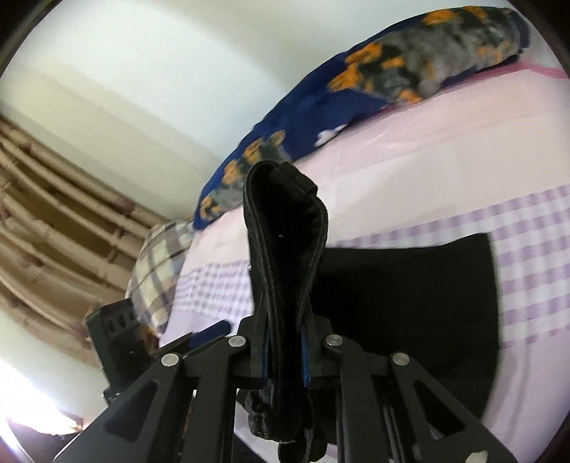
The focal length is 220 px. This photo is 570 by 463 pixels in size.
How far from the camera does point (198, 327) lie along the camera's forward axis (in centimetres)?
50.7

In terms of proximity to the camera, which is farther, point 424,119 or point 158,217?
point 158,217

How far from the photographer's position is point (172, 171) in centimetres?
78.5

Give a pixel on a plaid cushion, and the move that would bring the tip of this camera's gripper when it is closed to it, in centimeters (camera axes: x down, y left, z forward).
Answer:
(157,271), offset (8.9, 52.3, 67.8)

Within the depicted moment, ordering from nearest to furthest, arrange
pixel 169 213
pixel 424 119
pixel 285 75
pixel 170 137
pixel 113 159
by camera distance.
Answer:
pixel 424 119 → pixel 285 75 → pixel 170 137 → pixel 113 159 → pixel 169 213

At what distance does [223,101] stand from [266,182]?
0.52 meters

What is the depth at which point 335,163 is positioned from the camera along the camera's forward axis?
373 millimetres

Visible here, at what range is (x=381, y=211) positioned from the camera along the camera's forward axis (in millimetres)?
265

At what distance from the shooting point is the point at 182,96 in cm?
47.1

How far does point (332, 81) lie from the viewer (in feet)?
0.97

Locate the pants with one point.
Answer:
(285, 249)

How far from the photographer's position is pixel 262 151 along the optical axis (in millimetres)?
456

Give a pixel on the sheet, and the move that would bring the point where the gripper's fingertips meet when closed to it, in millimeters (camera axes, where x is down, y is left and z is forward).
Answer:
(428, 160), offset (-142, -190, 102)

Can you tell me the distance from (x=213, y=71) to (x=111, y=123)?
46.2cm

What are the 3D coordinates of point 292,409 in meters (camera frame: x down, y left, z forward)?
(0.080, -0.004, 0.082)

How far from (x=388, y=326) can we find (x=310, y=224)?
137mm

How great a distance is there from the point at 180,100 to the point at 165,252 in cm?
60.6

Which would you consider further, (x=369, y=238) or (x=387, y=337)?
(x=369, y=238)

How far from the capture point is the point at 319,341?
81 mm

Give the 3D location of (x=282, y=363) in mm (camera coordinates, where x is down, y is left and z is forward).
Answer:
(53, 0, 84)
